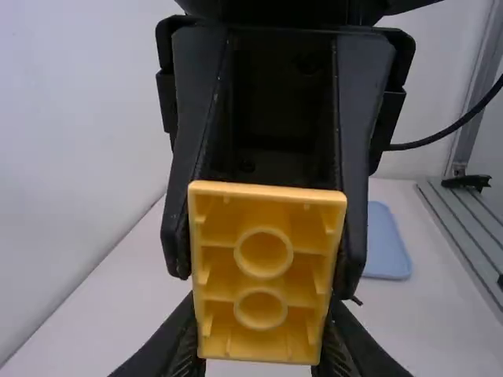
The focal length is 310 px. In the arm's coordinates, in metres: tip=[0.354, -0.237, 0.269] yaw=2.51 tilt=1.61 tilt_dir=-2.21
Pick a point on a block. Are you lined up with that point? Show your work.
Block: pixel (263, 275)
Spot straight below the gripper: below the image
Error right in the image ≈ 0.002 m
Error up in the image ≈ -0.016 m, after correcting for the viewing angle (in raw pixels, the point is above the landing spot)
Image right, in the arm's axes = (cos(yaw), sin(yaw)) = (cos(2.51), sin(2.51)) = (-0.807, 0.590)
Image up, in the arm's axes = (-sin(yaw), cos(yaw)) = (-0.590, -0.807)
Move = error right × image right + error up × image up = 0.002 × (-0.807, 0.590) + (-0.016) × (-0.590, -0.807) = (0.008, 0.014) m
New position = tip + move = (0.354, -0.237) + (0.008, 0.014) = (0.362, -0.223) m
Length of the move = √(0.008² + 0.014²) = 0.016 m
Lined up (within 0.02 m)? 0.016 < 0.02, so yes
